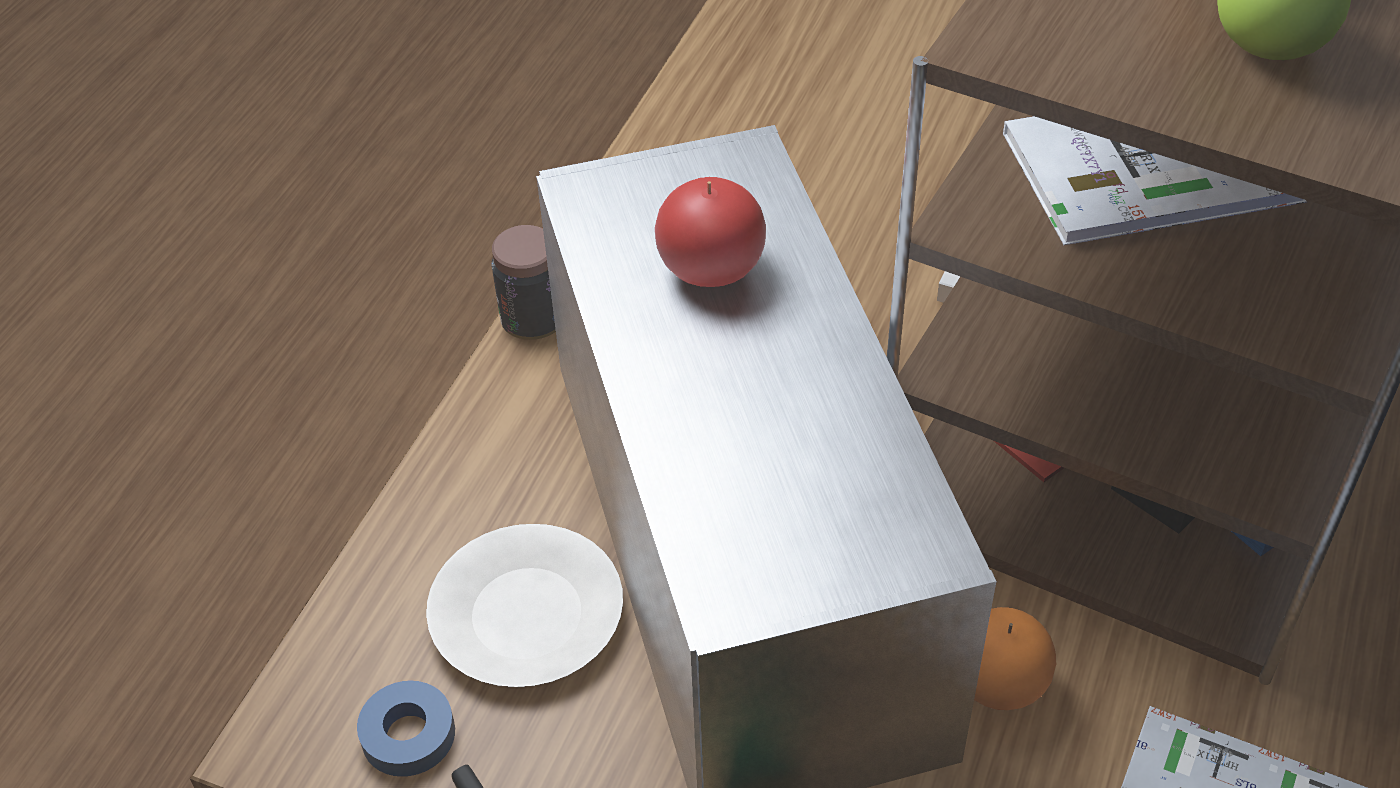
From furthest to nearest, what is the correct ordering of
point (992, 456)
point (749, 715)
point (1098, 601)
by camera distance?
point (992, 456) → point (1098, 601) → point (749, 715)

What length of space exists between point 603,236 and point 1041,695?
472 millimetres

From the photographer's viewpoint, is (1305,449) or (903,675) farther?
(1305,449)

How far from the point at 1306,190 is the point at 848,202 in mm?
711

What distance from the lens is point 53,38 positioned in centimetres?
286.0

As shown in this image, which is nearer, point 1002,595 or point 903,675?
point 903,675

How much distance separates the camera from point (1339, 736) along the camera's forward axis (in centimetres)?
122.6

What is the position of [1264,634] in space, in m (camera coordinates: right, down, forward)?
(0.428, 0.182, 1.268)

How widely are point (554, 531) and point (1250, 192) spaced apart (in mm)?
589

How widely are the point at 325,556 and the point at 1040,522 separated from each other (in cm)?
107.8

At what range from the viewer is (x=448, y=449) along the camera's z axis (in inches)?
56.24

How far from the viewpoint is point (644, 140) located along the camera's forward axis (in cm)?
169.6

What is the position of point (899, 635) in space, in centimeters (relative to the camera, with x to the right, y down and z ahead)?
(12.7, 15.4, 106.5)

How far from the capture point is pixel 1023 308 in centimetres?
129.5

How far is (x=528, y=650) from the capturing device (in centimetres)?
128.7

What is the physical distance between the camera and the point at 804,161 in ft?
5.47

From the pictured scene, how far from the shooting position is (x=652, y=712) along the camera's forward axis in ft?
4.11

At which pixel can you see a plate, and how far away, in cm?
(524,605), 131.5 cm
